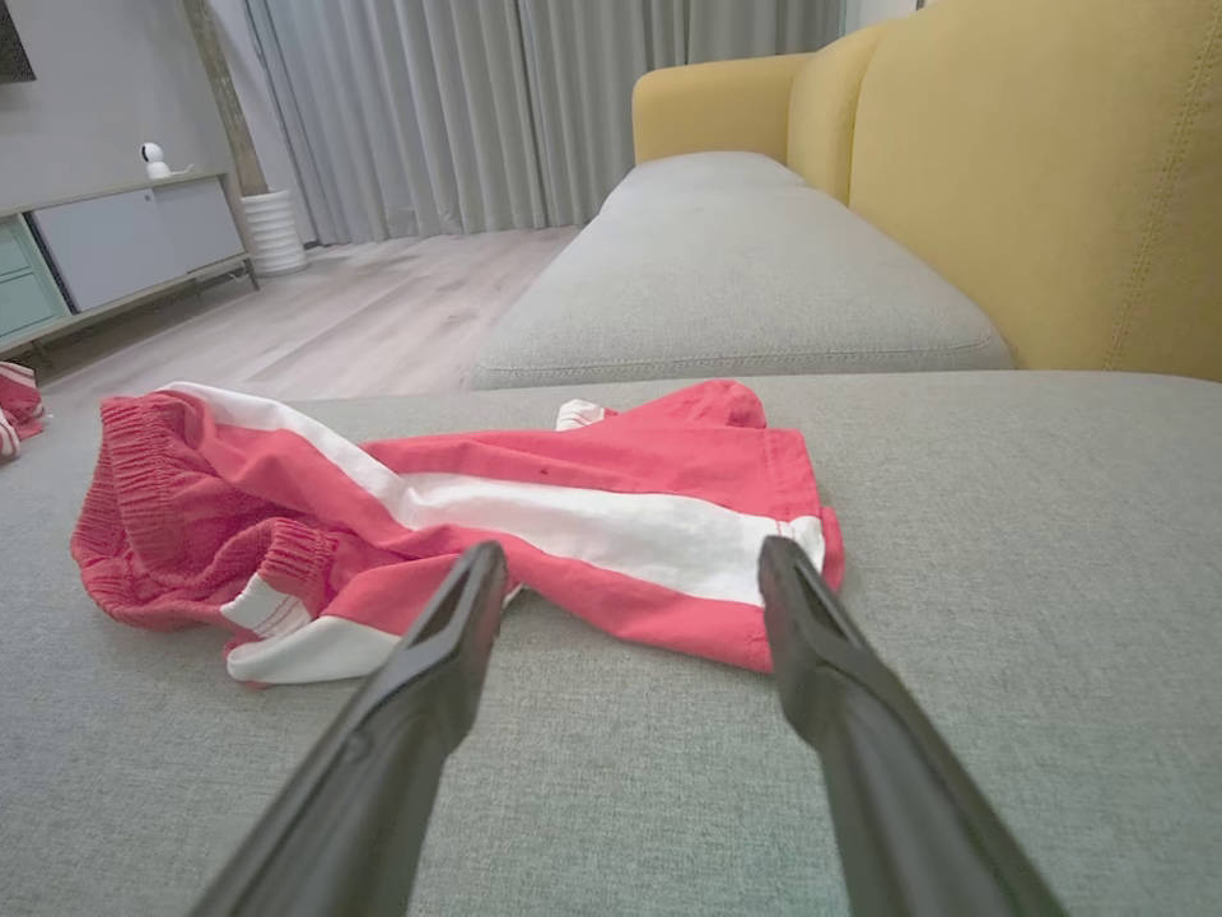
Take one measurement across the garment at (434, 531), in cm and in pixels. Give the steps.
Actual span ≈ 30.8 cm
Edge pixels: (74, 533), (836, 530)
Span in the image = sqrt((836 - 74)^2 + (533 - 530)^2) = 762 px
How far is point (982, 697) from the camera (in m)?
0.191
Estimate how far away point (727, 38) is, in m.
3.071
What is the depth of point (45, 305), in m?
1.892
